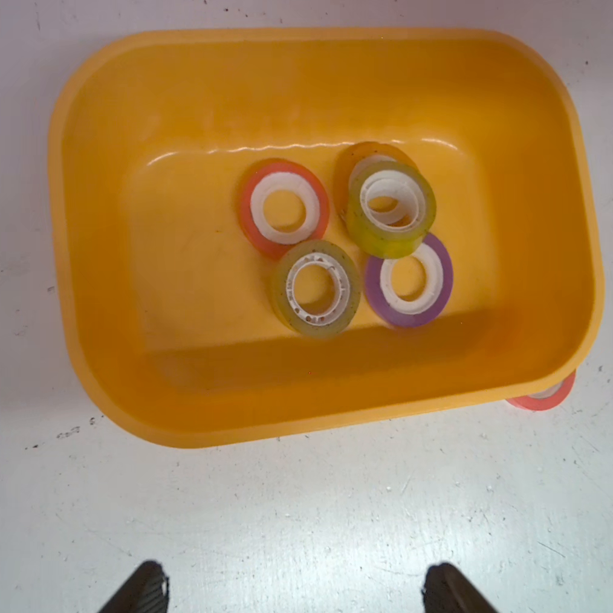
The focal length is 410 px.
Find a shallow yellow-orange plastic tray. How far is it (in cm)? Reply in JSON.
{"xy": [180, 107], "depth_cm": 20.9}
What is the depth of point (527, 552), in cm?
25.2
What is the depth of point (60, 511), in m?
0.214
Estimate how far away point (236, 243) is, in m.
0.236
